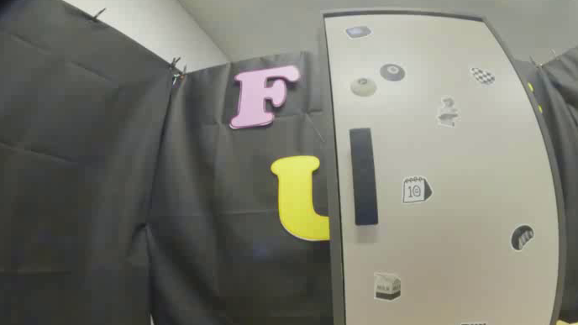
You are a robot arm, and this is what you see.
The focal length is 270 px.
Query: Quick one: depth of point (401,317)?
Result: 27.4 centimetres
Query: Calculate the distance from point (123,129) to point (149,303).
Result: 76.9 centimetres
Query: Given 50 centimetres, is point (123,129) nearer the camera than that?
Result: no
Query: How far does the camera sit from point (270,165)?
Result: 95.6 centimetres
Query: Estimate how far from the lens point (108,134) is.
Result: 86.7 centimetres
